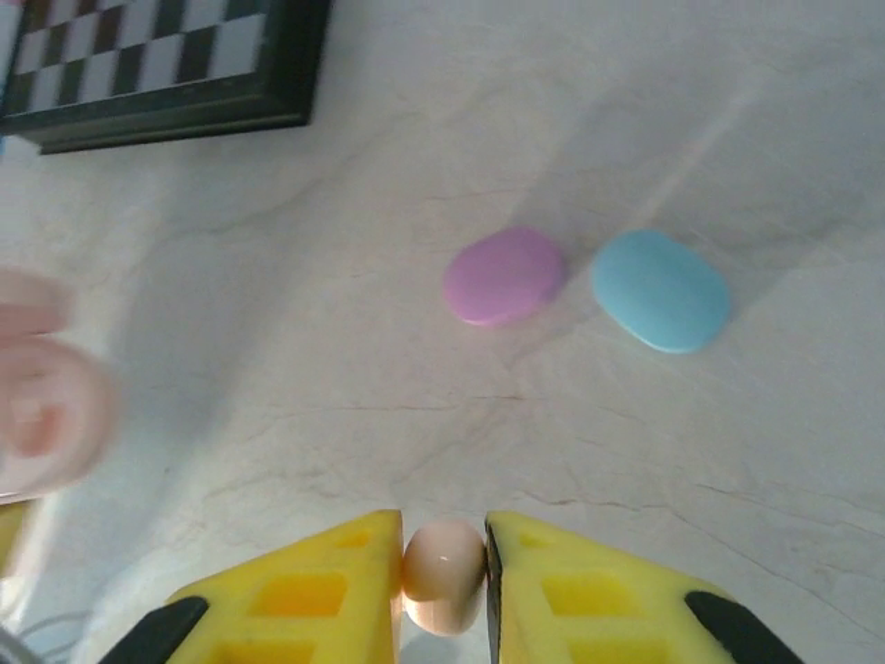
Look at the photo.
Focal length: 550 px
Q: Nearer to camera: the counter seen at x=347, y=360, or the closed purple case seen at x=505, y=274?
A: the closed purple case
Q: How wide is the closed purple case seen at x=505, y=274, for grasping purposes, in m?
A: approximately 0.059 metres
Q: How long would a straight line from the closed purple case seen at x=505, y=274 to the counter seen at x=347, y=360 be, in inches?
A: approximately 4.6 inches
